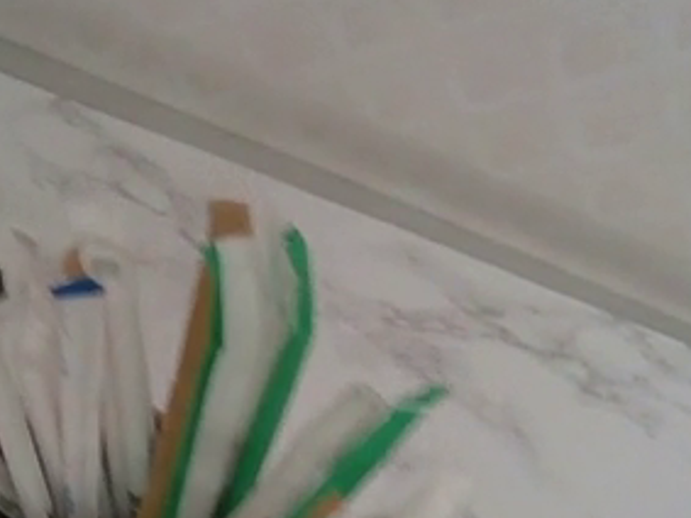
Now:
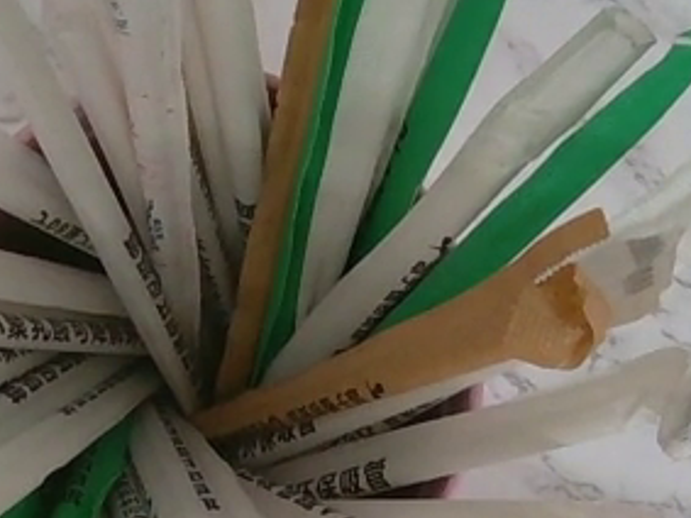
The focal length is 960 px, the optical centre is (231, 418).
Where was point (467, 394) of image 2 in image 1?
out of view
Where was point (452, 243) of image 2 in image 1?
out of view
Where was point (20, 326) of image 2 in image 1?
out of view
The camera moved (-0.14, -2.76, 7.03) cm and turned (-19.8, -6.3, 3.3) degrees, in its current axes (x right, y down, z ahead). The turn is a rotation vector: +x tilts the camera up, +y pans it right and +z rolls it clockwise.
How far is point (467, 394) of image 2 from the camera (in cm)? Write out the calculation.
In image 1: out of view, so can't triangulate
Estimated depth ≈ 17.4 cm
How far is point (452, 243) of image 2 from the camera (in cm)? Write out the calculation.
In image 1: out of view, so can't triangulate
Estimated depth ≈ 16.3 cm
